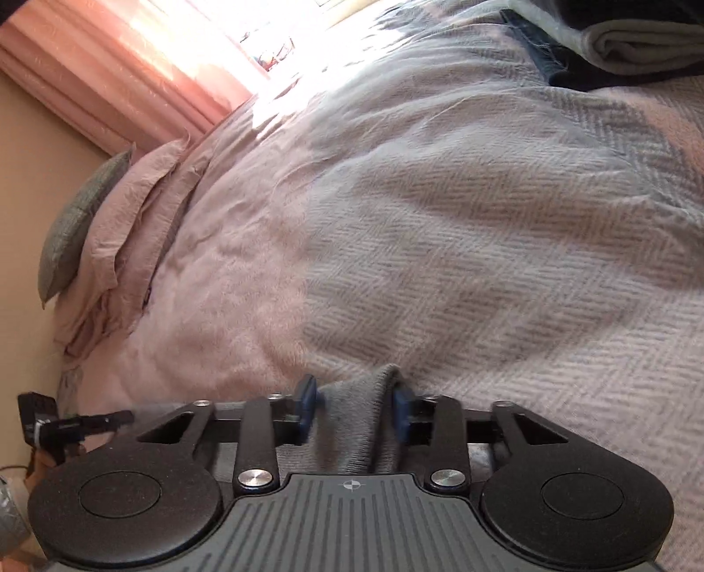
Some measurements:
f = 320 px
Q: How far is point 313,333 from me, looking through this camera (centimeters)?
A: 19.4
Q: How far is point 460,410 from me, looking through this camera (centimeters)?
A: 8.4
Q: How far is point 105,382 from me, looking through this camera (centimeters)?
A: 49.9
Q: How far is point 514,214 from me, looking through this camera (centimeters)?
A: 13.8
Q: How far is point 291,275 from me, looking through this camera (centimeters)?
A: 24.1
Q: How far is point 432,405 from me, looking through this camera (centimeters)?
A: 9.2
